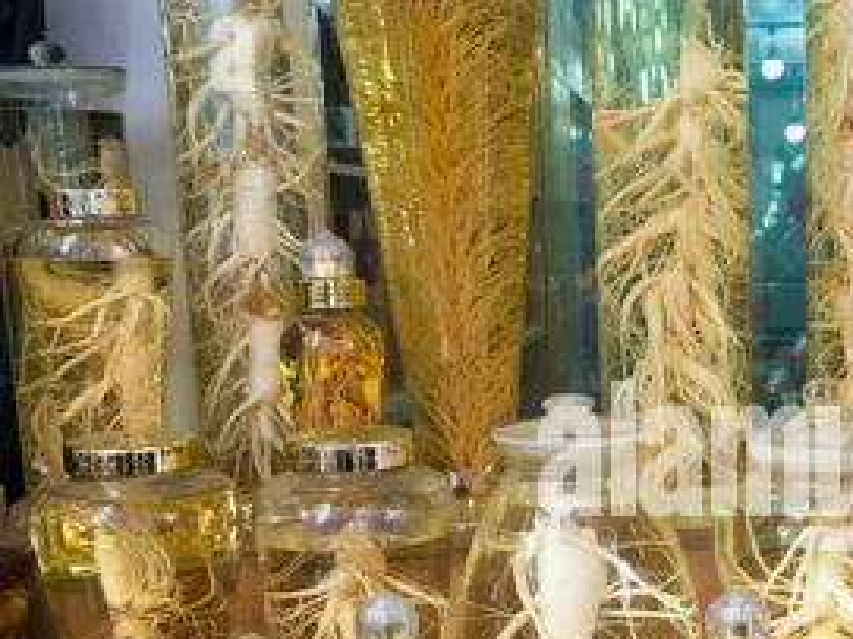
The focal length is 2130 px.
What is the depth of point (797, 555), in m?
1.522
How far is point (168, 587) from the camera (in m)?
1.601
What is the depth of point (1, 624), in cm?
168.9
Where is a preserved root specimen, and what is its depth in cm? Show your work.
Location: (678, 237)
Edge pixels: (675, 439), (700, 14)
Span in pixels = sqrt((700 - 675)^2 + (439 - 14)^2) = 426 px
Actual span ≈ 34.1 cm
Depth = focal length * actual span / span in pixels = 2130 * 34.1 / 426 = 170.5 cm
